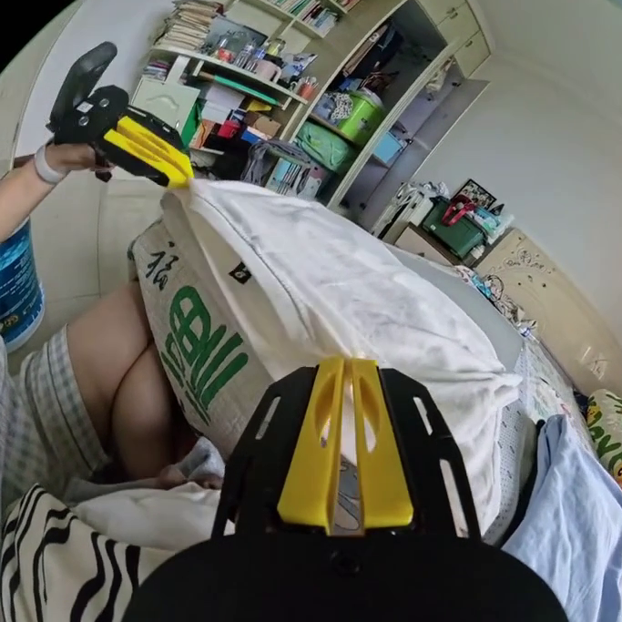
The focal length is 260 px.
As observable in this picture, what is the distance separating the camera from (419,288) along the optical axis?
0.419 meters

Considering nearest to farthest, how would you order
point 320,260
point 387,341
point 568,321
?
point 387,341, point 320,260, point 568,321

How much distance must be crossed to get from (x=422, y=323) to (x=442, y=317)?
78 mm

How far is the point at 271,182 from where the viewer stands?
245.9cm

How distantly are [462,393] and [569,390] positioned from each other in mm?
2265

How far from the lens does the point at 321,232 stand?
419 millimetres

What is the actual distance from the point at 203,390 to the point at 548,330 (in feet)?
9.631

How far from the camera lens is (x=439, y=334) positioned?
330mm

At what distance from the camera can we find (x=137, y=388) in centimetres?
42.3

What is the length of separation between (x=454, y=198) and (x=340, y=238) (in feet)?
8.547

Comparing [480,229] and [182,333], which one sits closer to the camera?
[182,333]

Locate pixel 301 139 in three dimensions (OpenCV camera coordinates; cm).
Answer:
(-14.1, -173.2, 235.0)

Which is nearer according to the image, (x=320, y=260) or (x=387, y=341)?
(x=387, y=341)

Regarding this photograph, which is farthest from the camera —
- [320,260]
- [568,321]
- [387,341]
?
[568,321]

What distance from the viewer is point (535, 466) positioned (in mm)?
265

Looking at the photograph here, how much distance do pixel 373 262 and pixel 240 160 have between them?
2312 millimetres

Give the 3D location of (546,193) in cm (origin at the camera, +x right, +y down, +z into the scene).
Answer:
(236.8, -141.2, 186.0)

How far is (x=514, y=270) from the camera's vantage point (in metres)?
2.120

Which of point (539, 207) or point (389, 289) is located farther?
point (539, 207)

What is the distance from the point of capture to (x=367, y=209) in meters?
3.349

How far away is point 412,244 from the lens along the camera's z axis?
7.566ft

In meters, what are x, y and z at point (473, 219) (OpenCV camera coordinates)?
(1.515, -0.956, 2.132)

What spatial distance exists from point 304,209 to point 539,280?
8.907ft
